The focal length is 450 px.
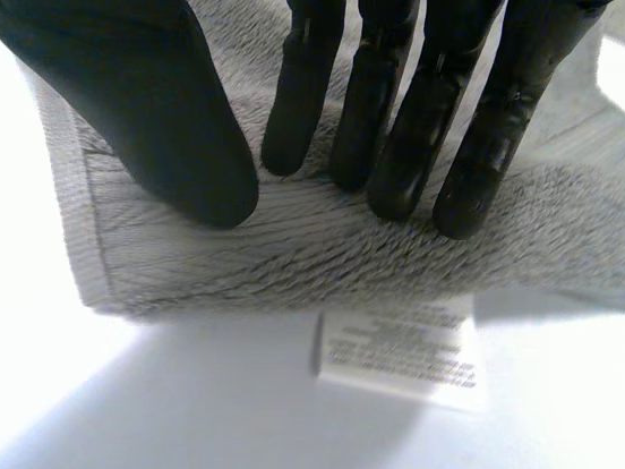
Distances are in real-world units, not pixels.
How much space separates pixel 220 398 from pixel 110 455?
2.5 cm

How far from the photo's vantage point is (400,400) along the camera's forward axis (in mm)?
114

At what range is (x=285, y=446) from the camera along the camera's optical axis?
0.331 feet

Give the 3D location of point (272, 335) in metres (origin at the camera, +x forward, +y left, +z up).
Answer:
(0.117, 0.010, -0.026)

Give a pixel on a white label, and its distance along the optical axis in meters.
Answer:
(401, 354), 0.121 meters

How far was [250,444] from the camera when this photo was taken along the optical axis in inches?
3.92

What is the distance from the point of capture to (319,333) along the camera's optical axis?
0.395ft

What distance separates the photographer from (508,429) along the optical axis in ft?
0.38

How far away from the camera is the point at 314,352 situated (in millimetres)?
117

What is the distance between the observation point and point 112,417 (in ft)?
0.32

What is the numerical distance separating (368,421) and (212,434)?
0.04m

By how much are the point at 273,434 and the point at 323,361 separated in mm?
22

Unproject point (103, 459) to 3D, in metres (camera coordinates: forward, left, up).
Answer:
(0.092, 0.043, -0.046)

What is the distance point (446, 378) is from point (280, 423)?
0.05 metres

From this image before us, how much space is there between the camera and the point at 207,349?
111 mm

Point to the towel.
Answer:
(299, 247)
